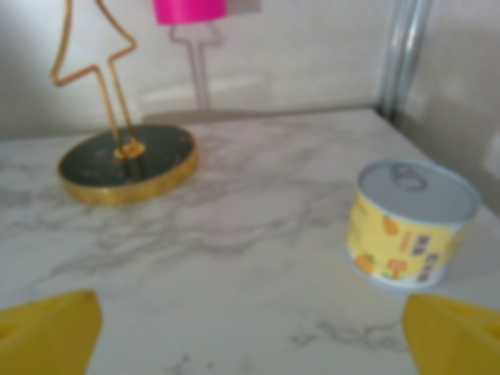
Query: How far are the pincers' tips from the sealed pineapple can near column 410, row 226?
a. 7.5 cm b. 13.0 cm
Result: b
